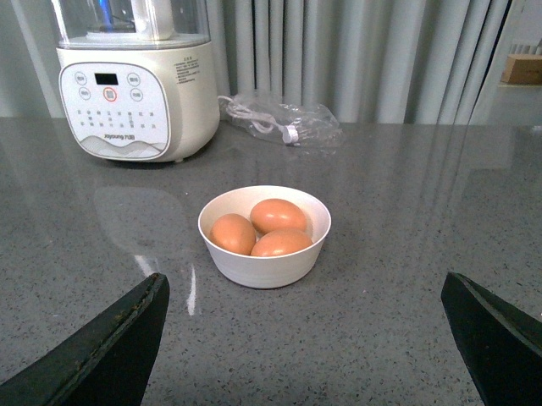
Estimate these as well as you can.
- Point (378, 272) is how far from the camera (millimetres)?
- 310 mm.
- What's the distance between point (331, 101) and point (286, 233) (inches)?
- 20.3 in.
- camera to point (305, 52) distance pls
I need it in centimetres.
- 65.4 cm.
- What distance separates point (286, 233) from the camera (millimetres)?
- 287 mm.
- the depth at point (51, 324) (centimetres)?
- 25.7 cm.
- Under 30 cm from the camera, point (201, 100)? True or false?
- False.
